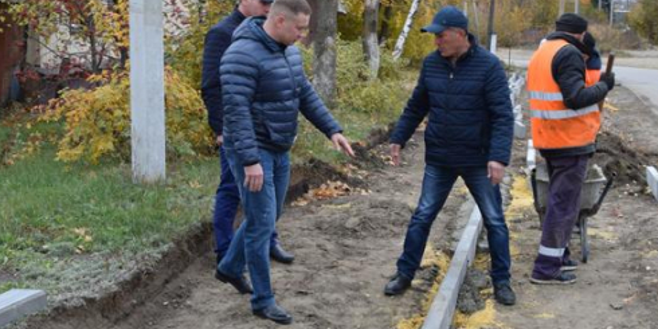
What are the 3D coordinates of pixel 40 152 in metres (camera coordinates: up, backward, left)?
(0.13, -11.27, 3.22)

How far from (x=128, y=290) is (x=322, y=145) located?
6.14 m

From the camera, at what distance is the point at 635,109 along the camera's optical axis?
2165 centimetres

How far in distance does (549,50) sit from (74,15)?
8059mm

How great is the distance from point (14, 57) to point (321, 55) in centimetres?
493

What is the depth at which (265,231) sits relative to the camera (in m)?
5.96

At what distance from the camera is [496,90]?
21.0 ft

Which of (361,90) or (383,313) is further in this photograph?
(361,90)

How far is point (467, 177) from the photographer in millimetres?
6636

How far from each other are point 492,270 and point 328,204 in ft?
11.3

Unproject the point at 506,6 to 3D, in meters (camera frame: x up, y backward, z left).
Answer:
(9.22, -56.82, -10.34)

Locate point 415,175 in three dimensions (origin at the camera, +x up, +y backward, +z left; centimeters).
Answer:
(-14, -1239, -110)

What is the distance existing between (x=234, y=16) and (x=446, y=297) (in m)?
2.51

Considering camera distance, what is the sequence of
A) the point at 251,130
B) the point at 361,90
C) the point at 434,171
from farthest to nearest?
the point at 361,90
the point at 434,171
the point at 251,130

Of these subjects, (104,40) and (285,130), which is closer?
(285,130)

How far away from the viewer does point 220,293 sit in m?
6.85

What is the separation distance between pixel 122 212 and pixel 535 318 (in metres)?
3.20

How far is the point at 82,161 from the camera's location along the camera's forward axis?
10.2m

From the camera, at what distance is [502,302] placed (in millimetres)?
6603

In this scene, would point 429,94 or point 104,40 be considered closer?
point 429,94

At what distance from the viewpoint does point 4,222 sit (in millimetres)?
7120

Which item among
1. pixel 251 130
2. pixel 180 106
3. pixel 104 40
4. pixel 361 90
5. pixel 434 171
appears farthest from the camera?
pixel 361 90

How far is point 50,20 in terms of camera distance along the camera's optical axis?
44.7 ft
